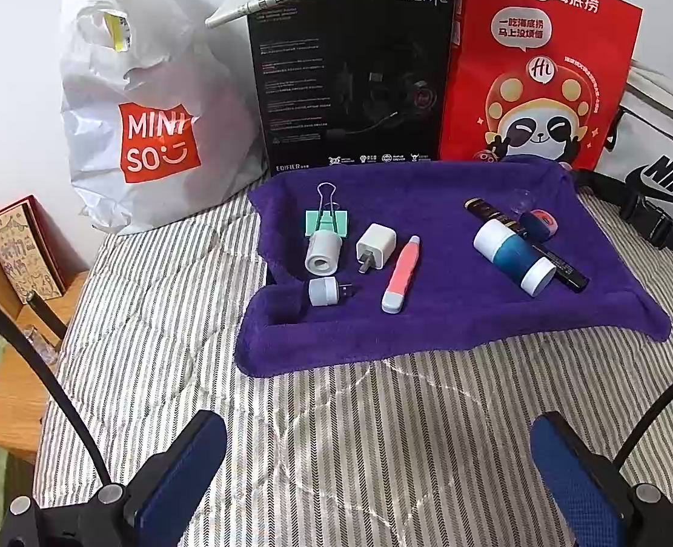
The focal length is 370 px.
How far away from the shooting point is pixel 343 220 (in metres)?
0.36

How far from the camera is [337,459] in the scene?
0.23 m

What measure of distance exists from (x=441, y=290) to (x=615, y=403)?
185 millimetres

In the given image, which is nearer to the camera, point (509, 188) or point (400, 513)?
point (400, 513)

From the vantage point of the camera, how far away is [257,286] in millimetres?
342

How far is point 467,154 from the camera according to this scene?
412 millimetres

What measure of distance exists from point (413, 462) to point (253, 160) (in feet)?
1.22

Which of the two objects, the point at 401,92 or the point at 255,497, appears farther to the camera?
the point at 401,92

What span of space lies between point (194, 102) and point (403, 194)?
24.1cm

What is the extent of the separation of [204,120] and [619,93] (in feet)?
1.59

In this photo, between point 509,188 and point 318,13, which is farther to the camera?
point 509,188

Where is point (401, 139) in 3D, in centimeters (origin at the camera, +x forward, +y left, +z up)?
(42.0, -7.5, 16.2)

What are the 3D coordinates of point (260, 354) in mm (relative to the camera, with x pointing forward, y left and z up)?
(272, 58, -60)

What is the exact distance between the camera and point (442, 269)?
0.33 metres

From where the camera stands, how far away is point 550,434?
0.09m

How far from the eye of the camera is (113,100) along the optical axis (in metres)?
0.29

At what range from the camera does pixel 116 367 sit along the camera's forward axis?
29.4 centimetres

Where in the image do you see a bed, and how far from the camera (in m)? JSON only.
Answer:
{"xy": [360, 493], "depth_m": 0.213}
